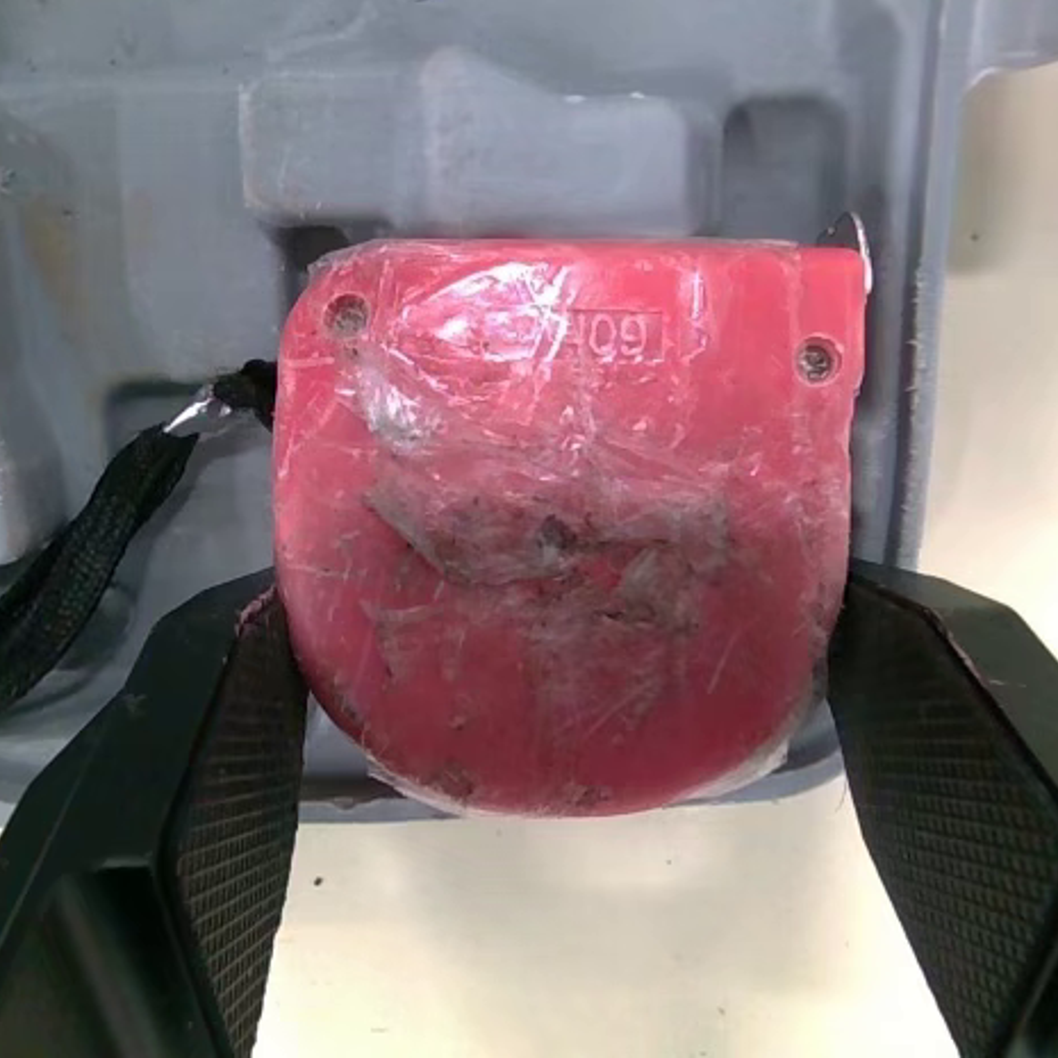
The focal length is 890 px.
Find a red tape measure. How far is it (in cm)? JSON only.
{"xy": [560, 515], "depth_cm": 8.4}
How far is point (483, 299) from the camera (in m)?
0.084
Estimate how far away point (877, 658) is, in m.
0.087
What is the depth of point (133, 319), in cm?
10.3
